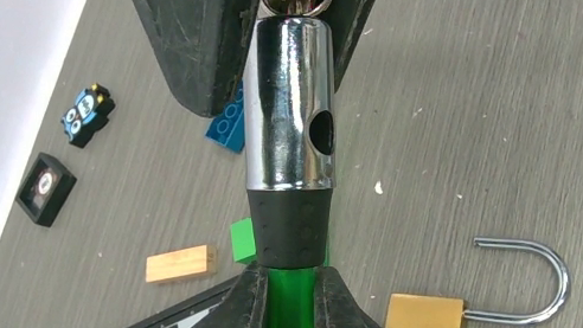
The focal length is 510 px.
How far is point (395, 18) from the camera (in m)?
0.427
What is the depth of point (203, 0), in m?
0.095
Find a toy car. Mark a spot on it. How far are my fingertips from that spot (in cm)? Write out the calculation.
Where the fingertips would meet: at (287, 272), depth ~ 14.9 cm
Toy car: at (83, 119), depth ~ 59.9 cm
Forward = object depth - fingertip depth = 59.9 - 14.9 = 45.0 cm
Right of the fingertips ~ -24.9 cm
Down from the fingertips ~ -12.4 cm
Straight-line distance = sqrt(forward**2 + right**2 + down**2) = sqrt(45.0**2 + (-24.9)**2 + (-12.4)**2) = 52.9 cm
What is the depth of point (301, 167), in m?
0.117
